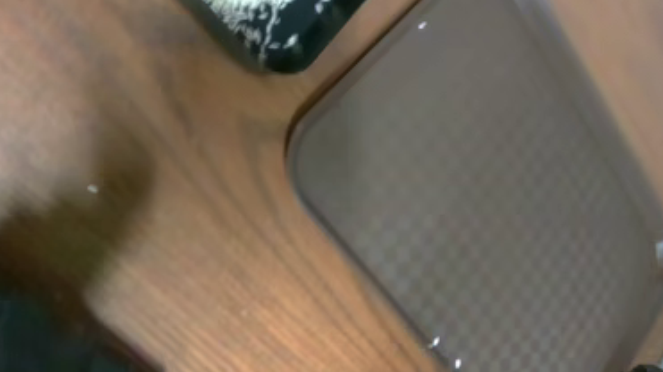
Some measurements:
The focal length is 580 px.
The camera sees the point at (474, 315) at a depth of 48 centimeters.
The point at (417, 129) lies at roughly 46 centimeters from the camera.
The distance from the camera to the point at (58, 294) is 33 centimeters.
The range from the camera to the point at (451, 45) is 48 centimeters.
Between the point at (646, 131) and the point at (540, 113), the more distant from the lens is the point at (646, 131).
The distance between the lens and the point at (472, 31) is 49 centimeters.
